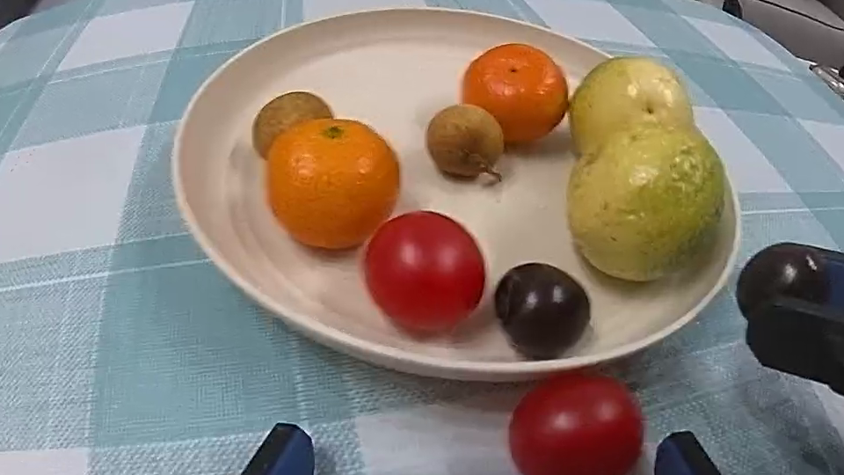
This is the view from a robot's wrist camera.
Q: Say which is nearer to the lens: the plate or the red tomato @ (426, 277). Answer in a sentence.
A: I'd say the red tomato.
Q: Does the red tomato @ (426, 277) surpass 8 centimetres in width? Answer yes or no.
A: no
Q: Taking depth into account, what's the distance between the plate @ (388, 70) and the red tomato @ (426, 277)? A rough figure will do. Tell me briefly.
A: About 14 centimetres.
